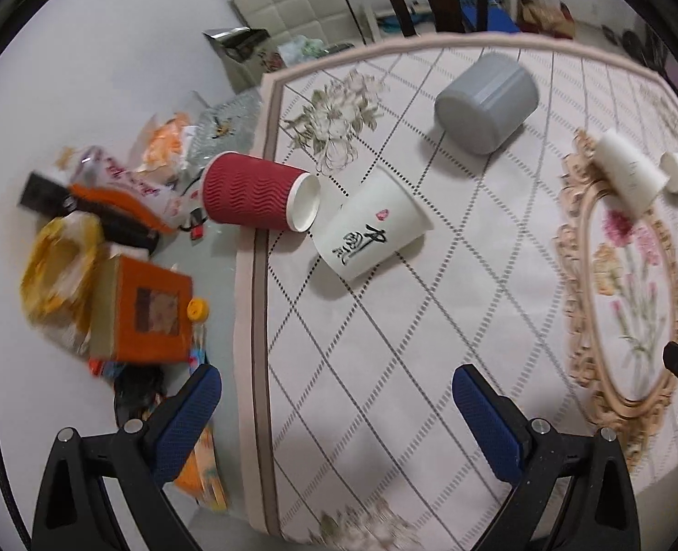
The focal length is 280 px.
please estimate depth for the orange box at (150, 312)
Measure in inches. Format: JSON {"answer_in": 10.2}
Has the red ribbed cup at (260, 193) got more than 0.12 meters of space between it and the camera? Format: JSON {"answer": true}
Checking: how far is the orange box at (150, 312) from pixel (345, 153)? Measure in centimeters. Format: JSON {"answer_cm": 28.5}
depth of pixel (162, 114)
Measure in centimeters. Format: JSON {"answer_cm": 38.5}
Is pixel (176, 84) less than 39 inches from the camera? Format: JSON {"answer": true}
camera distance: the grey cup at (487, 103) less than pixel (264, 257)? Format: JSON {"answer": true}
